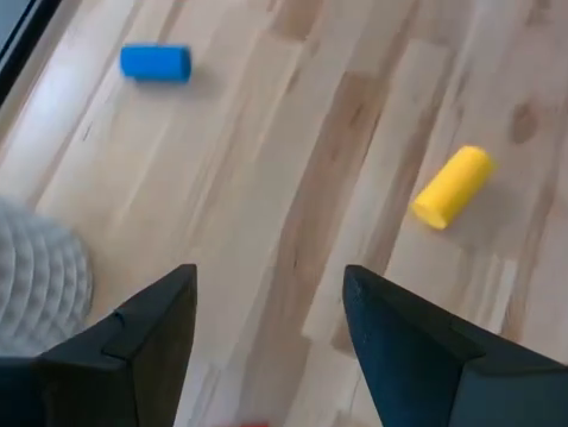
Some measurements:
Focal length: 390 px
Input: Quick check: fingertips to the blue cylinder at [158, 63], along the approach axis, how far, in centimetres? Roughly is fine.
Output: 28 centimetres
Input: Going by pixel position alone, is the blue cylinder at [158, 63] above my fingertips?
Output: yes
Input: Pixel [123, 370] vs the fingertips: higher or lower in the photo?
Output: lower
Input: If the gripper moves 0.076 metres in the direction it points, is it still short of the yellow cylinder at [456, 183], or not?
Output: yes
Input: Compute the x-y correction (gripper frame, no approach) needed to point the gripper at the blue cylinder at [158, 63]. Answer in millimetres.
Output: 87 millimetres left, then 68 millimetres up
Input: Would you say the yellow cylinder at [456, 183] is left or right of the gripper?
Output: right
